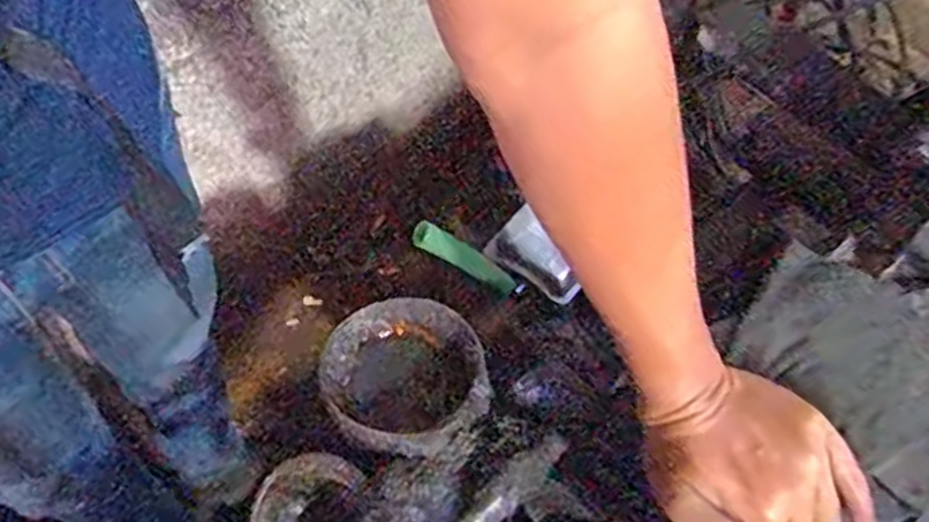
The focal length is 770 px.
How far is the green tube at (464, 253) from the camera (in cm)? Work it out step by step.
Edges: (413, 228), (517, 286)
Physical span: about 9.1 cm
Apparent span = sqrt((517 - 413)^2 + (286 - 228)^2) = 119 px
Distance from the camera = focal length * physical span / apparent span = 770 * 9.1 / 119 = 58.9 cm
